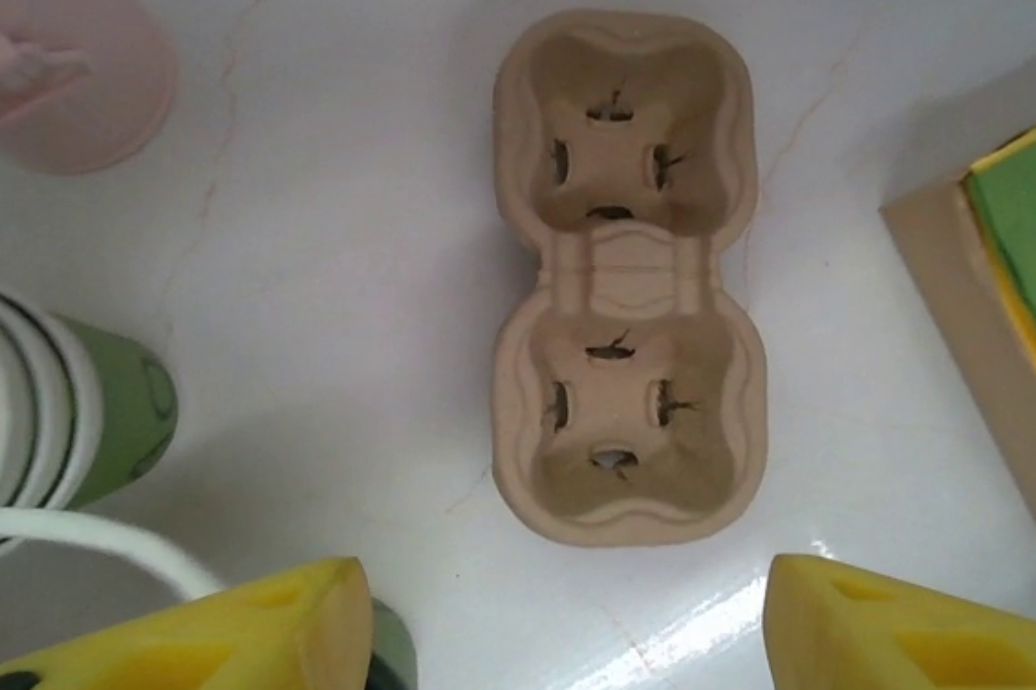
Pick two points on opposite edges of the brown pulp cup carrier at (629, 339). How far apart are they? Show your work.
Physical size ≈ 21.0 cm
Endpoints: (629, 13), (629, 544)
Apparent size = 544 − 13 = 531 px
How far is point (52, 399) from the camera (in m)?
0.20
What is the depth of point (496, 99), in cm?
28.1
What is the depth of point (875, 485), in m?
0.35
